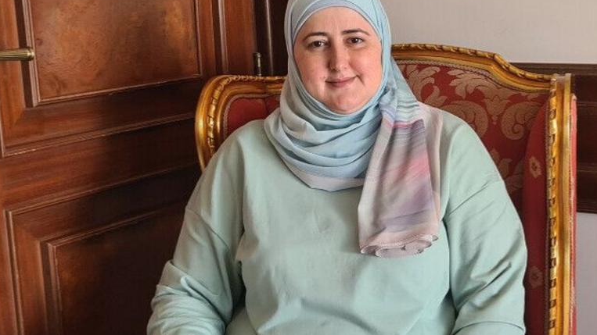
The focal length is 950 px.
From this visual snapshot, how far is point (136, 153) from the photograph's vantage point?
6.76 feet

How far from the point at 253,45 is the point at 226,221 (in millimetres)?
789

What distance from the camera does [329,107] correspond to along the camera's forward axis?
64.0 inches

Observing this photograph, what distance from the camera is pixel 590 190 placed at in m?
1.97

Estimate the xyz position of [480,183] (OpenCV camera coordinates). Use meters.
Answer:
(0.30, 0.03, 1.57)

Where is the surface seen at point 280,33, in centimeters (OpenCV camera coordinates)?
(-4, -33, 234)

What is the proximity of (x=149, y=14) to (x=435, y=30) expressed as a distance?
2.06ft

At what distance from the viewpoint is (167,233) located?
7.22 ft

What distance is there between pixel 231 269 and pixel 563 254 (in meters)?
0.58

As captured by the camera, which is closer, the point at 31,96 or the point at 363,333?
the point at 363,333

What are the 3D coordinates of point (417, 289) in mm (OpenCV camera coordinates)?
(191, 196, 1525)

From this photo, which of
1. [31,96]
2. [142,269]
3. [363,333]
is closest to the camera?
[363,333]

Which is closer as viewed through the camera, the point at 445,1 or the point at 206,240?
the point at 206,240

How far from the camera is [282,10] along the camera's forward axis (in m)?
2.32

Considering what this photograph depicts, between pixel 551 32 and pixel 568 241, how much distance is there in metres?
0.54

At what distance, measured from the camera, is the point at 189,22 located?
7.11 feet

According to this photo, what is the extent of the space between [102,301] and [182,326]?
1.56 ft

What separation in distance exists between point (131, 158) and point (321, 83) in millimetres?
608

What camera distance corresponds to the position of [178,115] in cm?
215

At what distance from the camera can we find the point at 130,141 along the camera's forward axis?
2041mm

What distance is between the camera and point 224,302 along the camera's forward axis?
5.61 ft

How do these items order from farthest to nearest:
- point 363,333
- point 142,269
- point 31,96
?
1. point 142,269
2. point 31,96
3. point 363,333

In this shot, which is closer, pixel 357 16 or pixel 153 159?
pixel 357 16
